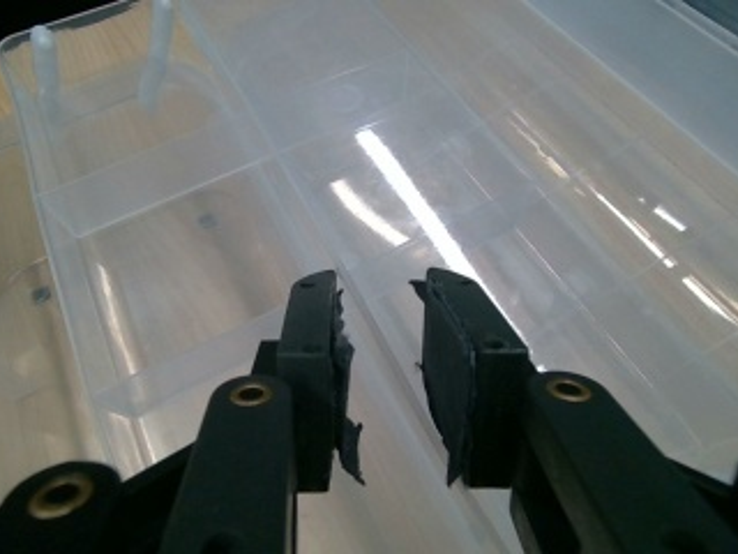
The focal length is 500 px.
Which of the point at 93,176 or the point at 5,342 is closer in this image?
the point at 5,342

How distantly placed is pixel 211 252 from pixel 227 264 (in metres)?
0.015

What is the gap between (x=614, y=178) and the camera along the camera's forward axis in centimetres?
36.4

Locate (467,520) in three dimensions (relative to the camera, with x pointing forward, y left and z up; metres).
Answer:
(0.256, -0.049, -0.123)

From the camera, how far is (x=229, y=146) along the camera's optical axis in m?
0.385

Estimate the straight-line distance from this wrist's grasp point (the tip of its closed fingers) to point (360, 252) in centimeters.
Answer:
22.2

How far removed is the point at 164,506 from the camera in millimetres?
61

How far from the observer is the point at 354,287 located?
12.65 inches

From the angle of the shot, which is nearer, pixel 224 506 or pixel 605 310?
pixel 224 506

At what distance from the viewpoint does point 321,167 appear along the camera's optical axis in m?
0.372

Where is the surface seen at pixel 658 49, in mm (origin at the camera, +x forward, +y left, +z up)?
(428, -240, 189)

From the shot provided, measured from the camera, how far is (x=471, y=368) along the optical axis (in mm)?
75

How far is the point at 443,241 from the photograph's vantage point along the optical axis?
0.339 meters

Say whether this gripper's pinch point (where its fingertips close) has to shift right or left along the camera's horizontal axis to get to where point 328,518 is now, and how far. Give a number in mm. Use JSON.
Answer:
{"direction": "left", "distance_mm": 23}

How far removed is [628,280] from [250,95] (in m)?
0.317

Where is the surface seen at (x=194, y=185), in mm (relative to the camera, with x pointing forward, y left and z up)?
(365, 129, 68)

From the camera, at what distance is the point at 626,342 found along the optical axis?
0.303 m

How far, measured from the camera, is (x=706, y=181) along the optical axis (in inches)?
14.26

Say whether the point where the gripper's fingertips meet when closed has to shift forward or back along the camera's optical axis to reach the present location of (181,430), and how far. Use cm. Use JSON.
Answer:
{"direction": "forward", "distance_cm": 16.3}

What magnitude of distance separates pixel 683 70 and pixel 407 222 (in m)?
0.270

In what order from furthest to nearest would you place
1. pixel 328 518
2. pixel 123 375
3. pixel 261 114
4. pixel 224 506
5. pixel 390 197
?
pixel 261 114 > pixel 390 197 > pixel 123 375 > pixel 328 518 > pixel 224 506

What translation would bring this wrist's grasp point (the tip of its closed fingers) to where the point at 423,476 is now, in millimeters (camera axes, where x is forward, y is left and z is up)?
(153, -26, -99)

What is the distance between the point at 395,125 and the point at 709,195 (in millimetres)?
225

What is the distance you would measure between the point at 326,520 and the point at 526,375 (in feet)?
0.707

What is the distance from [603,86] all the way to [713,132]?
8.6 centimetres

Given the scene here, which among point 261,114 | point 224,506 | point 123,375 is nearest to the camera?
point 224,506
